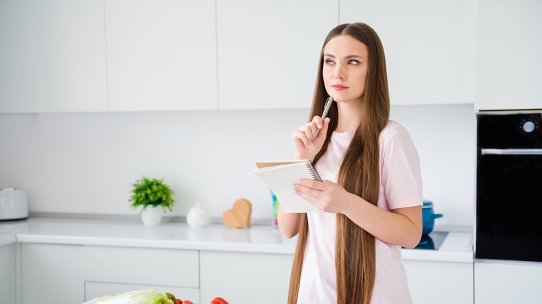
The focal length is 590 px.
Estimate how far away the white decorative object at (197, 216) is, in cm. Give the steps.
Edges: (197, 202), (197, 227)
Actual size ≈ 13.0 cm
Apparent size = 227 − 202 = 25 px
Depth = focal length × actual size ÷ apparent size = 590 × 13.0 ÷ 25 = 306.8 cm
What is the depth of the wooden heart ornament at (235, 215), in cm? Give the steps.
Edges: (240, 198), (240, 228)
Actual size ≈ 15.4 cm
Apparent size = 228 − 198 = 30 px
Depth = focal length × actual size ÷ apparent size = 590 × 15.4 ÷ 30 = 302.9 cm
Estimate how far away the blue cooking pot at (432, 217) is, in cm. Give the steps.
Edges: (426, 200), (426, 236)
Actual size ≈ 16.1 cm
Apparent size = 236 − 200 = 36 px
Depth = focal length × actual size ÷ apparent size = 590 × 16.1 ÷ 36 = 263.9 cm
